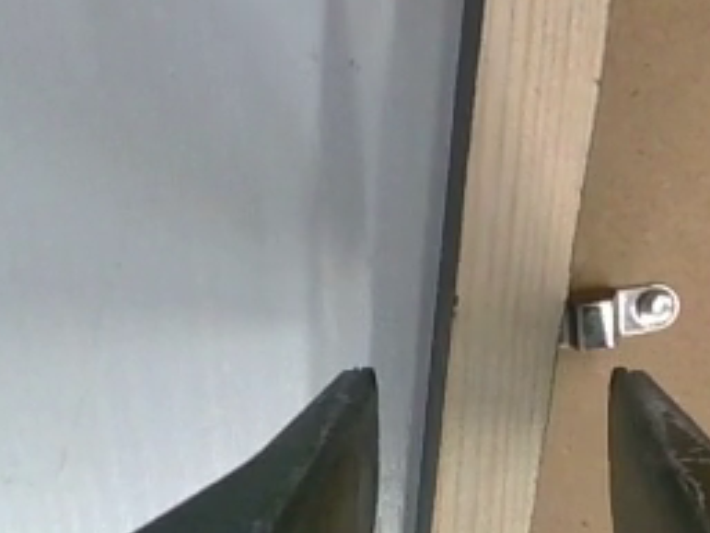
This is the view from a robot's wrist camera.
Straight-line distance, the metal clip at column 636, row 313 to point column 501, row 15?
52 millimetres
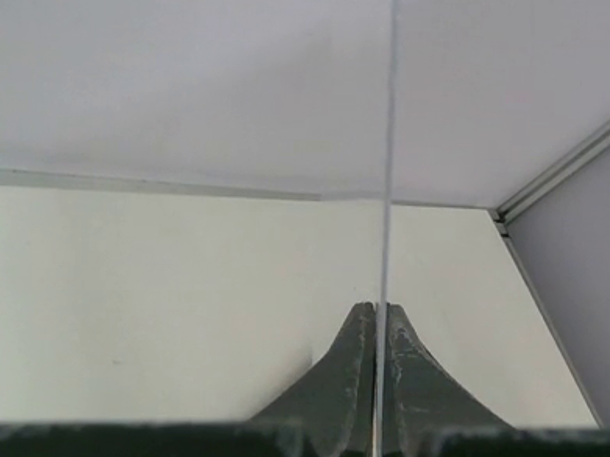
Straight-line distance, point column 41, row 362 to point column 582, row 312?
796 millimetres
